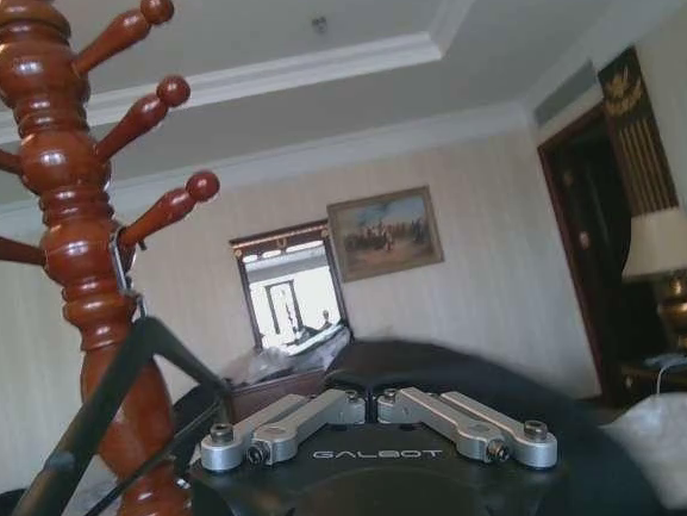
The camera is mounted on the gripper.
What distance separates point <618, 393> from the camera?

3.53 m.

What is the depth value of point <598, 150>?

3.54 m.

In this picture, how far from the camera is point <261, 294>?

3.47 m.

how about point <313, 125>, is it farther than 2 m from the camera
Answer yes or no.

Yes.

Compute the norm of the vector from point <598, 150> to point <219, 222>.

2.89 m.

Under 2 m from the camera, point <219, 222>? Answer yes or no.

No.

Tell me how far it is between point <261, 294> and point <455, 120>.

2.07 m.

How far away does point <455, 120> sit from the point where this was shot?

3.83 m.

